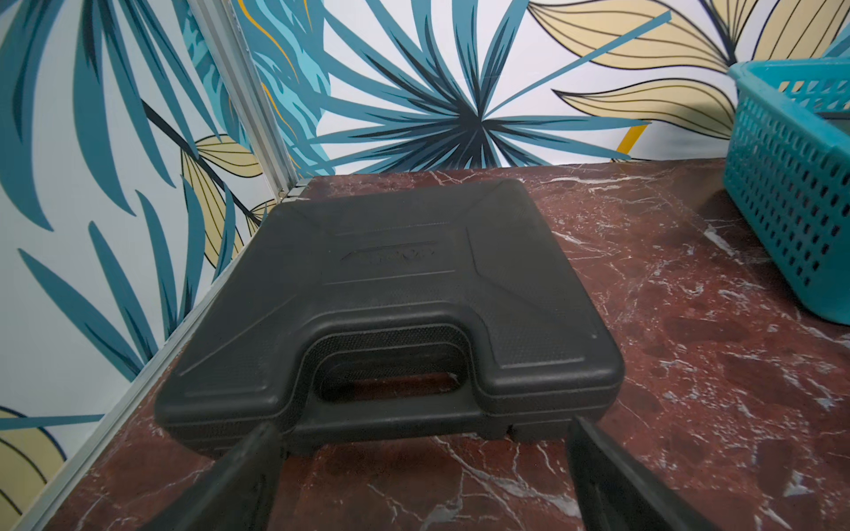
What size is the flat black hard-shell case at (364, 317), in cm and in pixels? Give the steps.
Physical size ≈ 22.4 cm
Edge pixels: (198, 327), (594, 305)
Size in the image = √((594 - 198)² + (327 - 305)²) = 397 px
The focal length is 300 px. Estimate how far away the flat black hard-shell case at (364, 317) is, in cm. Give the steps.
Depth = focal length · physical size / size in the image = 300 · 22.4 / 397 = 16.9 cm
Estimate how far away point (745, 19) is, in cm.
32.6
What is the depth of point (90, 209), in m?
0.253
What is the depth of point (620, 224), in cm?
30.5
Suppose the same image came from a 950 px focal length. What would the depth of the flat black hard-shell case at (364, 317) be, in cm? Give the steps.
Depth = focal length · physical size / size in the image = 950 · 22.4 / 397 = 53.6 cm
